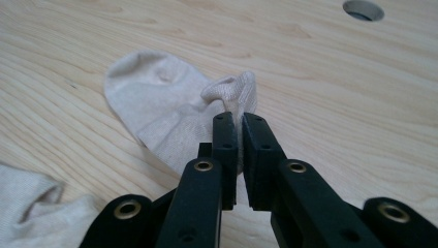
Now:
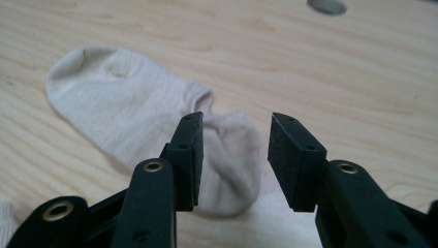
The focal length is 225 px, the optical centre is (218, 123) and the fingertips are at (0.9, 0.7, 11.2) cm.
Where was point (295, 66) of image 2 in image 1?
[332, 75]
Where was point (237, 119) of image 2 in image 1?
[276, 126]
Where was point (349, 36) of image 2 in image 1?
[386, 43]
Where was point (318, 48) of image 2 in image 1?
[355, 56]
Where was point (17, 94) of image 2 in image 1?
[80, 97]
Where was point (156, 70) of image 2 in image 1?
[200, 77]
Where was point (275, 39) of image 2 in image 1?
[311, 47]
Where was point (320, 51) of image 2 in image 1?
[357, 59]
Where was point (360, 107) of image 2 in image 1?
[395, 119]
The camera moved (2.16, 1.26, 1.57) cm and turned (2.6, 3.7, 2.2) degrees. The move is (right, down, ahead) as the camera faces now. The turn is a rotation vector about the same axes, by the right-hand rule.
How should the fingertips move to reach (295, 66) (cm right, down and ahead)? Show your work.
Match in image 1: (332, 75)
Lens distortion: small
Corrected for the turn = (332, 75) rotated by (-2.6, -3.7, -2.2) degrees = (312, 83)
Parallax in x = 312 - 295 = 17 px
Pixels from centre = 312 - 218 = 94 px
Depth = (focal length × move right - pixels from centre × move ahead) / parallax = (225 × 2.16 - 94 × 1.57) / 17 = (486 - 147.58) / 17 = 338.42 / 17 = 19.9 cm
Right of the camera = (x - centre x) × depth / focal length = (295 - 218) × 19.9 / 225 = 6.8 cm
Down from the camera = (y - centre y) × depth / focal length = (66 - 123) × 19.9 / 225 = -5.0 cm
Offset = (right, down, depth) - fingertips = (6.8, -5.0, 19.9) - (0.9, 0.7, 11.2) = (5.9, -5.7, 8.7) cm
Is that point where the fingertips would close? no
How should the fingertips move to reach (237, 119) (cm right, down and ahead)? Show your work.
Match in image 1: (276, 126)
Lens distortion: small
Corrected for the turn = (276, 126) rotated by (-2.6, -3.7, -2.2) degrees = (261, 134)
Parallax in x = 261 - 237 = 24 px
Pixels from centre = 261 - 218 = 43 px
Depth = (focal length × move right - pixels from centre × move ahead) / parallax = (225 × 2.16 - 43 × 1.57) / 24 = (486 - 67.51) / 24 = 418.49 / 24 = 17.4 cm
Right of the camera = (x - centre x) × depth / focal length = (237 - 218) × 17.4 / 225 = 1.5 cm
Down from the camera = (y - centre y) × depth / focal length = (119 - 123) × 17.4 / 225 = -0.3 cm
Offset = (right, down, depth) - fingertips = (1.5, -0.3, 17.4) - (0.9, 0.7, 11.2) = (0.6, -1.0, 6.2) cm
Is that point where the fingertips would close? no
